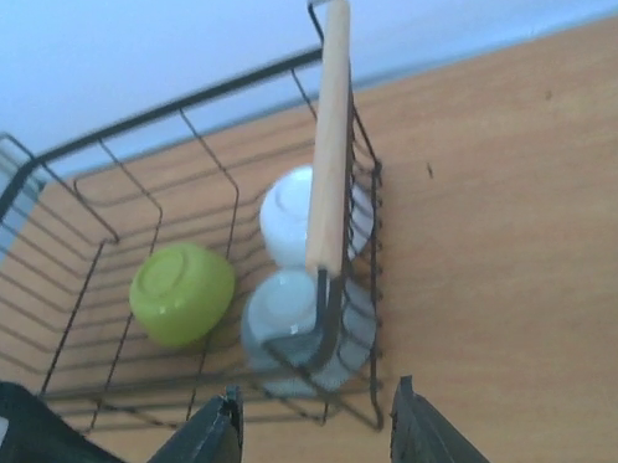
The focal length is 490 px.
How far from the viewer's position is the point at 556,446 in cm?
31.2

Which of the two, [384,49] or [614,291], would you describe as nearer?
[614,291]

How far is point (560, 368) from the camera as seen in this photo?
33.9cm

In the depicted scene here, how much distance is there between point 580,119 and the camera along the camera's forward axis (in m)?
0.46

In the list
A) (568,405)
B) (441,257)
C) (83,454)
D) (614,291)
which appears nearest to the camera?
(83,454)

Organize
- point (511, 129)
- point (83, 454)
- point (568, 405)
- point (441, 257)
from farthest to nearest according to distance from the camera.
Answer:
point (511, 129) > point (441, 257) > point (568, 405) > point (83, 454)

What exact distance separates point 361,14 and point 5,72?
0.53 metres

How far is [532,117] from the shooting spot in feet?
1.60

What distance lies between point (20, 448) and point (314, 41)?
54.3 centimetres

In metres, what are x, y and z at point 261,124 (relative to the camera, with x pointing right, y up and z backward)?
(-0.068, 0.151, -0.700)

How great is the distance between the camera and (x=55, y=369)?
1.884 ft

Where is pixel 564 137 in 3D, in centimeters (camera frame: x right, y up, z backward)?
(24.0, 8.8, -45.7)

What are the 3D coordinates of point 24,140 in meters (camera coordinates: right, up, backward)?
(-0.496, 0.158, -0.852)

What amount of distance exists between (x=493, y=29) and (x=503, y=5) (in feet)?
0.09

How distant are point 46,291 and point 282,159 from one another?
385mm

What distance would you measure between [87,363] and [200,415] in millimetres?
548

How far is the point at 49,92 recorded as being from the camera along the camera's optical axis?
0.75m

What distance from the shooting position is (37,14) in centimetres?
64.3

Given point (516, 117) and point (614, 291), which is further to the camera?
point (516, 117)

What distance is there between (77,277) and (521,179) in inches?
22.42

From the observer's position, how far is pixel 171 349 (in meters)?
0.51

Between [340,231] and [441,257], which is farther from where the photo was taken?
[441,257]

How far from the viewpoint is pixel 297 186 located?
458 mm
